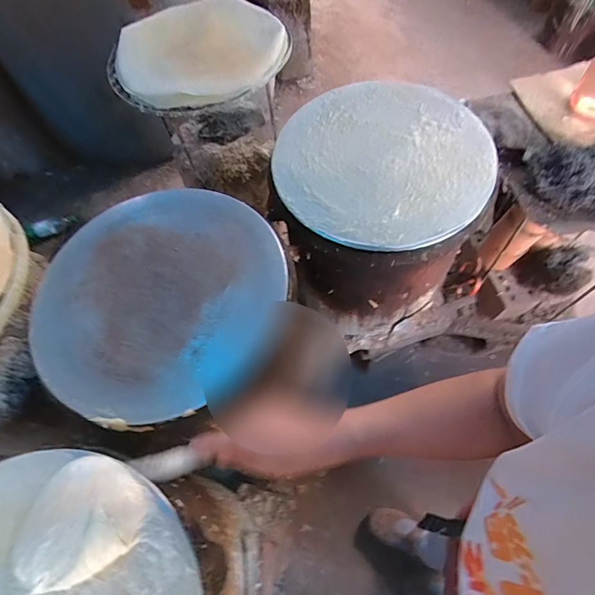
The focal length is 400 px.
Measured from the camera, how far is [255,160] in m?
1.052

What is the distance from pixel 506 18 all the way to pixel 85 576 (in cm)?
287.8

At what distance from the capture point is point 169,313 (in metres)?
0.563

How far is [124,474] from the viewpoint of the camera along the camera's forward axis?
47.1 cm

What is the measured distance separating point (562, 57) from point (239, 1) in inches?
75.87

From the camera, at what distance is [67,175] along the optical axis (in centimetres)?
195.0

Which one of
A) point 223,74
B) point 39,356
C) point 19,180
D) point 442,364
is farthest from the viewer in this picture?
point 19,180

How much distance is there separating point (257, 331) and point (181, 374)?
0.115 metres

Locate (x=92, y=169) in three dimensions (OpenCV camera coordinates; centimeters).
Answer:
(-99.1, -61.6, 195.3)

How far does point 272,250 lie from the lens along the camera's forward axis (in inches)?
23.71

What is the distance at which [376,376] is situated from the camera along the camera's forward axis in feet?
4.524

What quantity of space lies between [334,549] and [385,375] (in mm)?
543

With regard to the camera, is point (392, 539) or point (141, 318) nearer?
point (141, 318)

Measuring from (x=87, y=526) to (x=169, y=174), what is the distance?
1747 mm

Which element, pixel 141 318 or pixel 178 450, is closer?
pixel 178 450

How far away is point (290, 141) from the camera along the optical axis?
736 millimetres

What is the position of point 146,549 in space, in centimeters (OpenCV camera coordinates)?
(-16.4, 27.5, 44.1)

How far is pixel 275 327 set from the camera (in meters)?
0.572

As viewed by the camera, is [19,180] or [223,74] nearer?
[223,74]

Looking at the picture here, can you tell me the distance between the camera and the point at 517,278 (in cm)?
108.8

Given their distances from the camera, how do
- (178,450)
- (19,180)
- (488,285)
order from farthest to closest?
(19,180) → (488,285) → (178,450)

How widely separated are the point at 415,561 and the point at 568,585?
1046 millimetres

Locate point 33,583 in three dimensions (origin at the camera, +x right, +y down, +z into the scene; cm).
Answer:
(-27.5, 29.8, 42.1)
